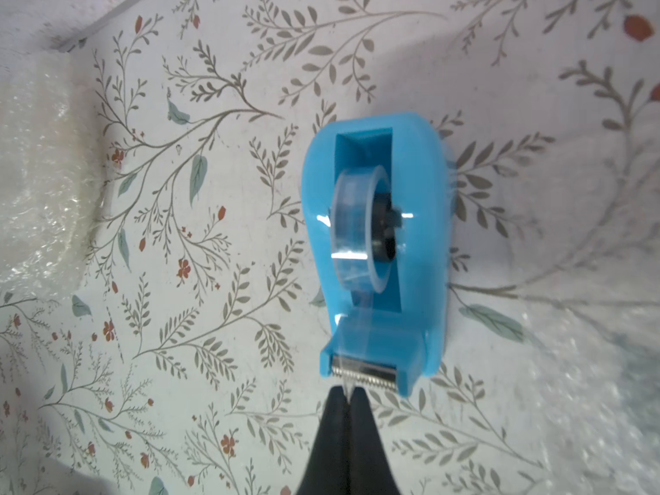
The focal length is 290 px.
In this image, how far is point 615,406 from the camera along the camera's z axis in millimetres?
105

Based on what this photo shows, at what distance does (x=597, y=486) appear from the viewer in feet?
0.36

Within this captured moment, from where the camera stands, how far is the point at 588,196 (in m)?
0.10

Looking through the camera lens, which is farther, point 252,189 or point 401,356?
point 252,189

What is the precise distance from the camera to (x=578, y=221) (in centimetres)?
10.6

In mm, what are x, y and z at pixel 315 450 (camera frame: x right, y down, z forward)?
(-3, 45, 70)

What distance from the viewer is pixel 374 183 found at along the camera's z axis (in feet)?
0.32

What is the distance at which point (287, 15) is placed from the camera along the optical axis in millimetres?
161

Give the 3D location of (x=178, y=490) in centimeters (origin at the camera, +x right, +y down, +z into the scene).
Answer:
(-11.1, 16.8, 22.8)

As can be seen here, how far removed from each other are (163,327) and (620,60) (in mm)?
287

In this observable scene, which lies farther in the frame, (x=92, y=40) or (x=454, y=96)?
(x=92, y=40)

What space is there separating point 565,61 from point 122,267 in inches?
11.95

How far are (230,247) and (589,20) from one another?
20.0 cm

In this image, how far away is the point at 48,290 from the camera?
257mm

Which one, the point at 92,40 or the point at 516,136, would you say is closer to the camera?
the point at 516,136

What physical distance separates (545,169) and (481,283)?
5.0cm

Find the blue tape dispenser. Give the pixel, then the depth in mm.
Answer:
(422, 254), 101 mm

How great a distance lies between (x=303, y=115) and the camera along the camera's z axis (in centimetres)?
16.0
